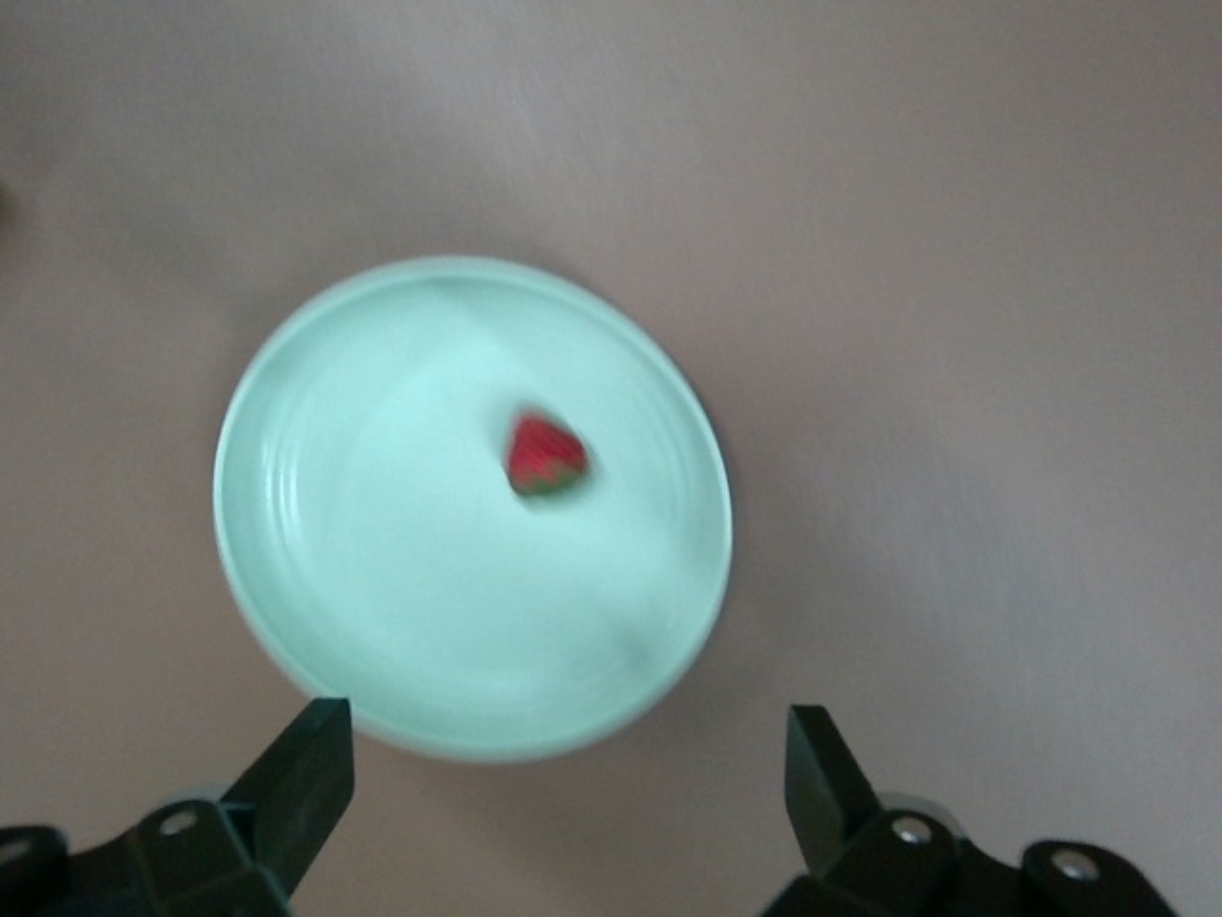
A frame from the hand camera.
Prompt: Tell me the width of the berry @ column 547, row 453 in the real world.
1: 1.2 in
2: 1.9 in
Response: 1: 1.2 in

